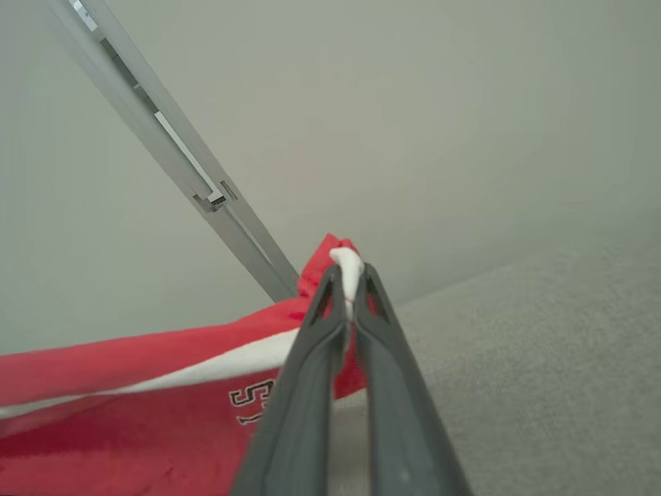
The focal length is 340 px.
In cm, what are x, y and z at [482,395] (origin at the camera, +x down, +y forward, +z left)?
(9.9, 22.5, -10.2)

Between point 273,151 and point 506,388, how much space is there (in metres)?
0.425

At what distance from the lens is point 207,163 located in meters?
0.521

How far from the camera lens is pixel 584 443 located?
0.579 feet

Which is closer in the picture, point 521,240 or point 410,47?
point 410,47

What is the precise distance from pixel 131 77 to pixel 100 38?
57 mm

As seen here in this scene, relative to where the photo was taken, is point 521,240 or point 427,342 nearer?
point 427,342

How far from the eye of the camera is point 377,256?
23.46 inches

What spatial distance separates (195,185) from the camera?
1.774 feet

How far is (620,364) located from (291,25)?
479 mm

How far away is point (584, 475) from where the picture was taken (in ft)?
0.544

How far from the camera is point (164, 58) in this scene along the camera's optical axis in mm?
449

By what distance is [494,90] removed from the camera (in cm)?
46.2

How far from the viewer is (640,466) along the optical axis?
6.20 inches

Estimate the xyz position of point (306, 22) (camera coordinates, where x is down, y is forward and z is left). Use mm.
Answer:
(-286, 426, 30)

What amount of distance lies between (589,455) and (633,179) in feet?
1.781

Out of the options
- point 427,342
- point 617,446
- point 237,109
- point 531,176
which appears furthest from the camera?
point 531,176

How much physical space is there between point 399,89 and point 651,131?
1.282 feet

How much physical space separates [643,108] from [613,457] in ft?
1.753

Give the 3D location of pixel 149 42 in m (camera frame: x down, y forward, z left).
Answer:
(-0.269, 0.440, 0.237)

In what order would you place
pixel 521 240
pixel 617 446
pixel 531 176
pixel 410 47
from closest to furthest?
pixel 617 446, pixel 410 47, pixel 531 176, pixel 521 240

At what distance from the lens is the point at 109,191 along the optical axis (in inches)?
21.52

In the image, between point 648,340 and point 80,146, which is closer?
point 648,340
